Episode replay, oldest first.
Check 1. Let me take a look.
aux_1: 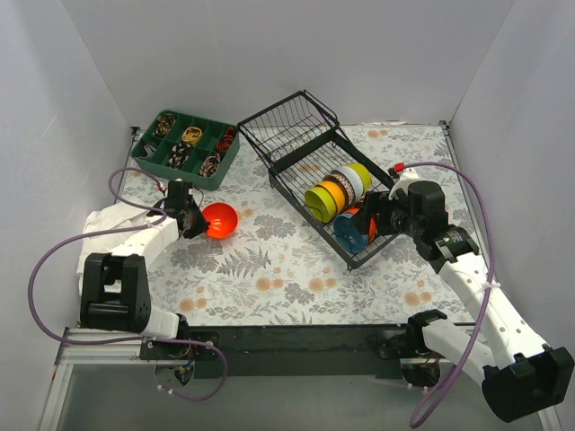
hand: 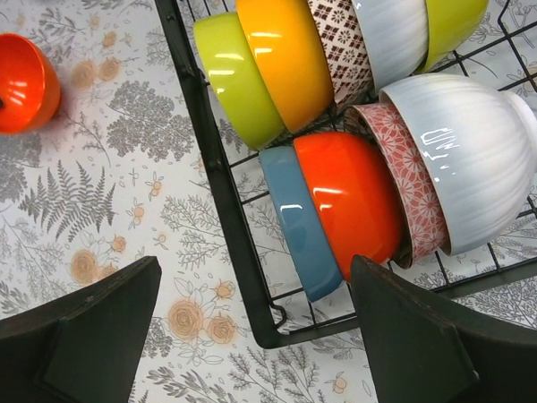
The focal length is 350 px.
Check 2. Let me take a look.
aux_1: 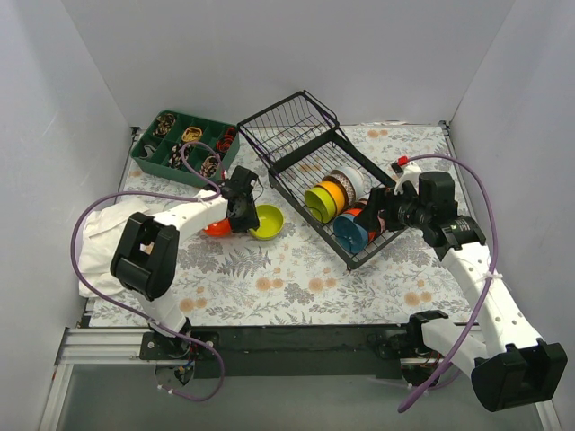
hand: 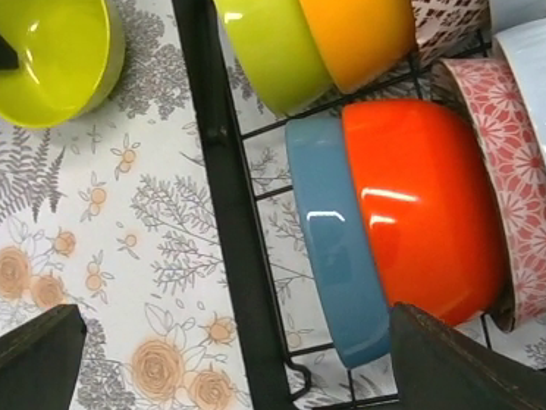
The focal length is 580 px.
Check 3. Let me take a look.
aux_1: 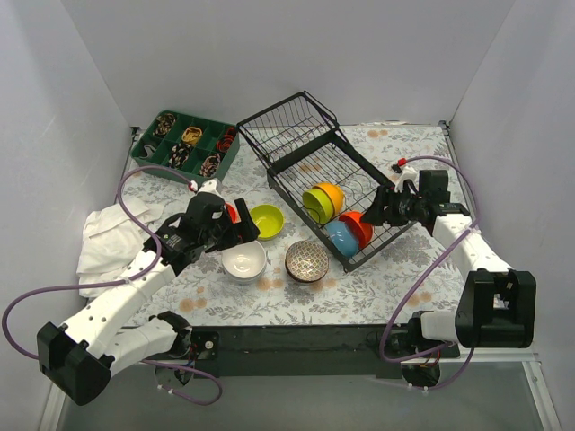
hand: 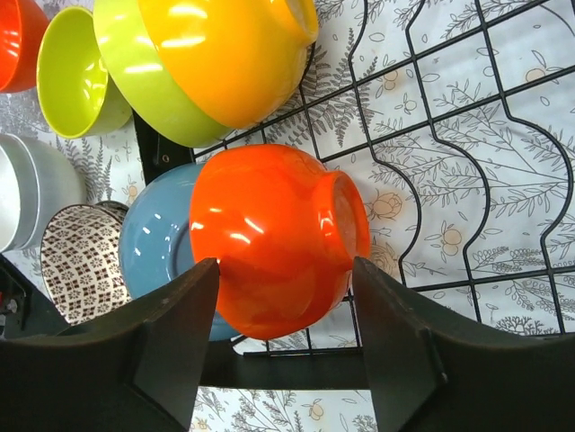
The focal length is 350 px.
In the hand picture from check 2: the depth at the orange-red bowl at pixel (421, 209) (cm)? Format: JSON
{"estimate_cm": 20.6}
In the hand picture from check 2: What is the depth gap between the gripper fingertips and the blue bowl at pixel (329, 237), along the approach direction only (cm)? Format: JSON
{"estimate_cm": 5.7}
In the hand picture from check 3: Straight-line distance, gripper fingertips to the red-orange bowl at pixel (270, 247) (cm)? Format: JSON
{"estimate_cm": 1.2}
